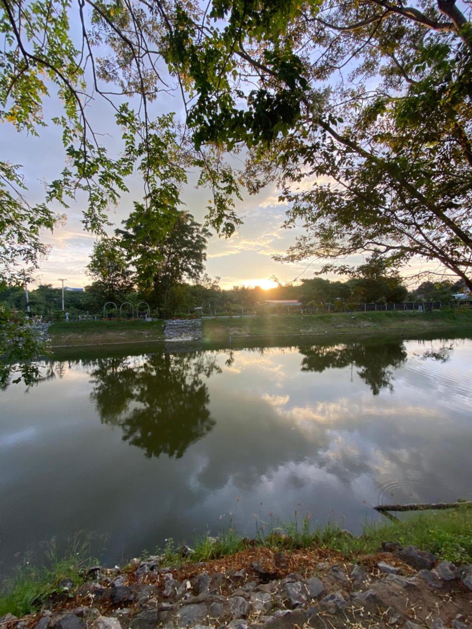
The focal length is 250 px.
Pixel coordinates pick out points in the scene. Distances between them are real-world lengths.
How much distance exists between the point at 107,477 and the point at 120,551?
72.9 inches

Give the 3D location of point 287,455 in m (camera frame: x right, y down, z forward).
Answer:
(1.12, 3.10, 5.57)

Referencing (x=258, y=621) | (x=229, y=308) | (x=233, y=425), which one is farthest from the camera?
(x=229, y=308)

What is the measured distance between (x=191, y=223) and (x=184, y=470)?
97.2 ft

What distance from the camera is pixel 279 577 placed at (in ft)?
7.42

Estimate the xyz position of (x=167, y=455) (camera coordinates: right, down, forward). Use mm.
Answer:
(-1542, 3179, 5707)

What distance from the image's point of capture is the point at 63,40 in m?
3.32

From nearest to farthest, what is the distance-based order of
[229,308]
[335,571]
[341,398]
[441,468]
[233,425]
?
[335,571], [441,468], [233,425], [341,398], [229,308]

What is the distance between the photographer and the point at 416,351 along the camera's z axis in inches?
724

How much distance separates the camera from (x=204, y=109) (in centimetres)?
237

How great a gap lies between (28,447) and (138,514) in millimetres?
4151

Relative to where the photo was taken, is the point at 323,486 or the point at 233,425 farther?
the point at 233,425

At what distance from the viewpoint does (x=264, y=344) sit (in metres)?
23.7

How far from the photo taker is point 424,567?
2.21 m

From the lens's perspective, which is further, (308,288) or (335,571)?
(308,288)

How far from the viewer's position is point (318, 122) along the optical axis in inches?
129

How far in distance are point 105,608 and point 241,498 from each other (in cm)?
267

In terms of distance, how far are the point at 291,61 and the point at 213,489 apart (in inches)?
232

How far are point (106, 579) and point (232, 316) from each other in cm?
2967

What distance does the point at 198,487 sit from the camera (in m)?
4.59

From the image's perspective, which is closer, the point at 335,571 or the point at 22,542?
the point at 335,571

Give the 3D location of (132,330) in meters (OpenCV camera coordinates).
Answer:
(-10.65, 1.66, 26.02)

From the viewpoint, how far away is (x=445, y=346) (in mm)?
20406
